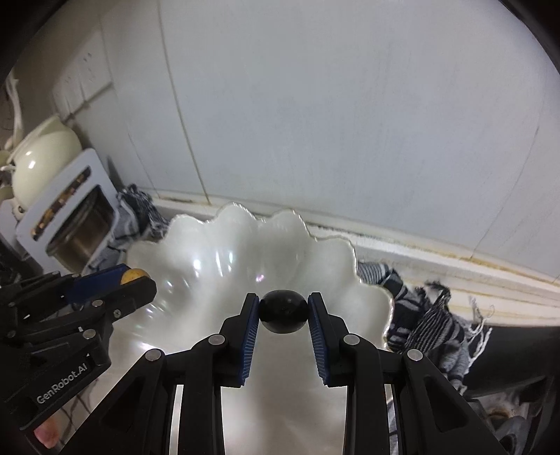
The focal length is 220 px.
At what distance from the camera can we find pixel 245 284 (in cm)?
22.7

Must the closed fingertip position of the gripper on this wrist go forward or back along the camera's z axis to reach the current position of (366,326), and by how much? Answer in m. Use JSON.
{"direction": "forward", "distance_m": 0.029}

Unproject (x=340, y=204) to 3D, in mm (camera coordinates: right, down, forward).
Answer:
(56, -35, 207)

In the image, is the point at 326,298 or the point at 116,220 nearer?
the point at 326,298

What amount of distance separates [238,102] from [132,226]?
239 millimetres

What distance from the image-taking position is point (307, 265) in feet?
0.693

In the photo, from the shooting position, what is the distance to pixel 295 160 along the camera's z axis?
18.5 centimetres

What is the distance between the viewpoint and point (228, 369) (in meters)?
0.065

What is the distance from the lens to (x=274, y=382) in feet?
0.546

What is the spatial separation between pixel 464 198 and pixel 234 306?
0.835ft

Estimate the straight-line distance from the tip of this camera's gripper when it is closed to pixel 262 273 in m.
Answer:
0.101

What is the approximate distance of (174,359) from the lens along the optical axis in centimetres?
6.7

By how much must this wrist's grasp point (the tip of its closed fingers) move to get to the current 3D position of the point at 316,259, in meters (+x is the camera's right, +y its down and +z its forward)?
(0.030, -0.019, 0.076)

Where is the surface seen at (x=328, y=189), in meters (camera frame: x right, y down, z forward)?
(0.042, -0.048, 0.198)

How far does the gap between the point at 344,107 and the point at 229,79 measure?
0.095 meters

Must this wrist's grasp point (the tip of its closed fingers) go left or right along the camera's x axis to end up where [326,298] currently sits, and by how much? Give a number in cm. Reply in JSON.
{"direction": "right", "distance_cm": 4.0}

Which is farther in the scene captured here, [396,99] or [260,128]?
[260,128]

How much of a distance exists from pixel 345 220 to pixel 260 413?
209 millimetres

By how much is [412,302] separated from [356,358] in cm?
16.9

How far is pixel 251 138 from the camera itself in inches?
7.04

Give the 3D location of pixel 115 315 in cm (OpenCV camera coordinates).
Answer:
(-9.1, 4.1, 8.6)

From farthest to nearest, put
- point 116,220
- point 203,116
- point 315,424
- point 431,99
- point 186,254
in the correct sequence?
point 116,220
point 186,254
point 203,116
point 315,424
point 431,99

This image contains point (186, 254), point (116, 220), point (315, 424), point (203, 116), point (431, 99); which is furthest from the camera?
point (116, 220)

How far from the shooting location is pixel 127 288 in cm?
10.2

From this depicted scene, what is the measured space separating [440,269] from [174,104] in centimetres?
34.1

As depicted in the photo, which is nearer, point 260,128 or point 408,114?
point 408,114

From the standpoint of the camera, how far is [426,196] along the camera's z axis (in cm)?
16.2
